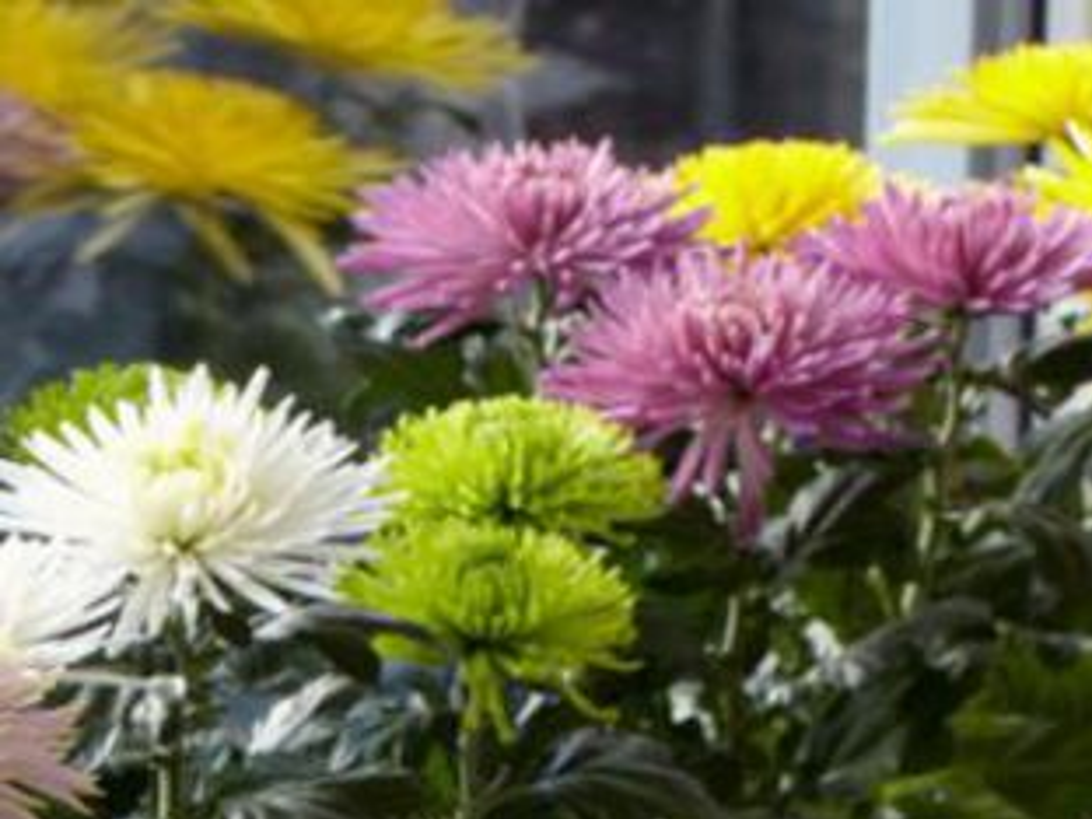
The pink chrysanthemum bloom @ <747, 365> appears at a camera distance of 1.60 m.
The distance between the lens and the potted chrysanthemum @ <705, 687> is 1.72 m.
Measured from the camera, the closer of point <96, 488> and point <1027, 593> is point <96, 488>.
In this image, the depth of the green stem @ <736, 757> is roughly 1.70 m.
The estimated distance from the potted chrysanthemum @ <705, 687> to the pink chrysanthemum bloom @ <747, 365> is 0.15 m.
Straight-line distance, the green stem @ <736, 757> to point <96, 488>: 0.35 m.
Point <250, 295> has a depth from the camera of 1.94 m.
